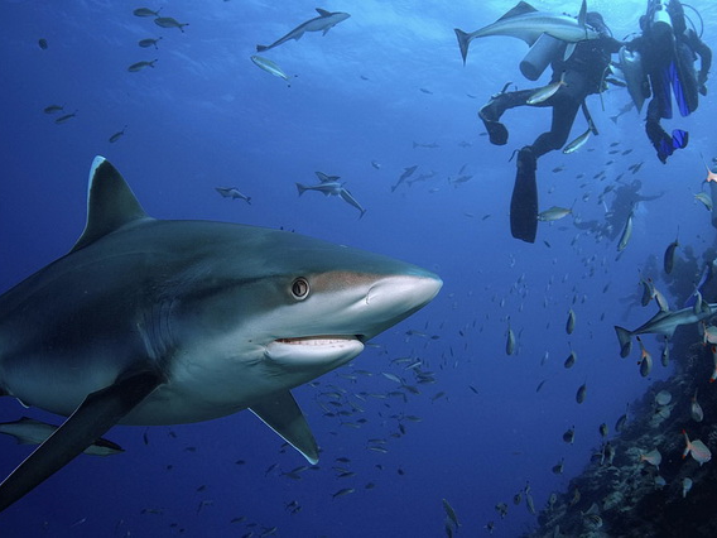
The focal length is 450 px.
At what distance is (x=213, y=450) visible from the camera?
165 ft

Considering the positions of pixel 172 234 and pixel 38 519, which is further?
pixel 38 519

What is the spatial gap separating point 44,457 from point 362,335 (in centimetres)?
127

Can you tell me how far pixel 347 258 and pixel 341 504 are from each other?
69.7 metres

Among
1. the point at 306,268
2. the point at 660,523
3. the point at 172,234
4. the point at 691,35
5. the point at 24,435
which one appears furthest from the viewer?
the point at 691,35

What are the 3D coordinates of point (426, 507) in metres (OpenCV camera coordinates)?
(9.65, 34.16, 65.33)

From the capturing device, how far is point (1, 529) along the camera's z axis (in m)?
31.3

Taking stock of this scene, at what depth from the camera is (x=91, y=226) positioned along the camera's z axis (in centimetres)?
327

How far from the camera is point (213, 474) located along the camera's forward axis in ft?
161

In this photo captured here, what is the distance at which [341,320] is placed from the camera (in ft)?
5.71

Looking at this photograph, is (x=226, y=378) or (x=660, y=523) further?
(x=660, y=523)

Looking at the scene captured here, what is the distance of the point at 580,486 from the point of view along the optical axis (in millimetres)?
10646

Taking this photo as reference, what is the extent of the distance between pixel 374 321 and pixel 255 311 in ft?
1.59

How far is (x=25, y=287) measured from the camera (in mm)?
2920

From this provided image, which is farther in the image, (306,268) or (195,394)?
(195,394)

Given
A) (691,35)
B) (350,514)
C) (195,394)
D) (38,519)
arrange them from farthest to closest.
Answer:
(350,514), (38,519), (691,35), (195,394)

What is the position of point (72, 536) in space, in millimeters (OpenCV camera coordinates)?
(-23803, 22211, 37437)

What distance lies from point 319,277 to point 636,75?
714 centimetres

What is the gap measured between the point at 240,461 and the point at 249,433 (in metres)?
39.7

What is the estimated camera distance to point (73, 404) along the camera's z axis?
8.30 feet

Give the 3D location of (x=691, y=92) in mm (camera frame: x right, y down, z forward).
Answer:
(4372, -2316, 6041)

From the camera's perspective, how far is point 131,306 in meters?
2.26

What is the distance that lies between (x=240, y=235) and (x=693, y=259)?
21.0 meters
